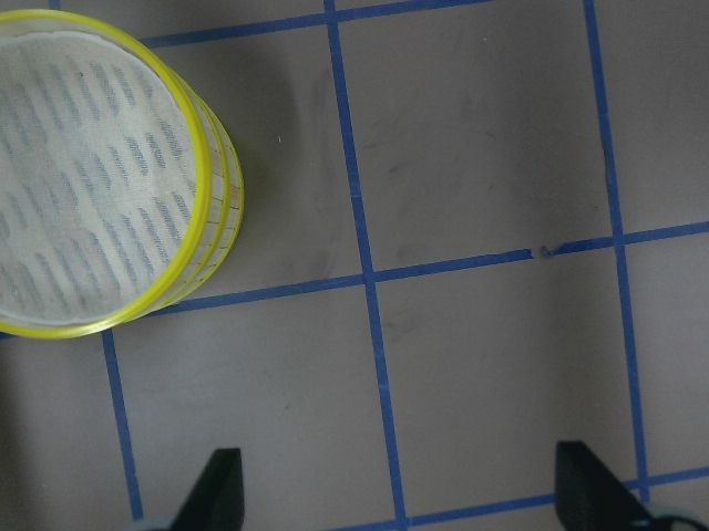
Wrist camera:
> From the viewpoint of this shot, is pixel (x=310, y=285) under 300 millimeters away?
No.
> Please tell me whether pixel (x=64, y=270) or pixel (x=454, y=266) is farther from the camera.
Pixel (x=454, y=266) is further.
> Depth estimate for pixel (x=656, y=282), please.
483 millimeters.
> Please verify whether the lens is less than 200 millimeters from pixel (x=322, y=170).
No.
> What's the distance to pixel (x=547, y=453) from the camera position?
489 millimeters or so.
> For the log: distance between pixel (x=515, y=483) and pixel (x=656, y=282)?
Estimated: 234 millimeters.
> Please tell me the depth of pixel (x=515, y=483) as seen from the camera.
It's about 489 millimeters away.
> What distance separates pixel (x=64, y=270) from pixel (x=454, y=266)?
Straight line: 321 millimeters.
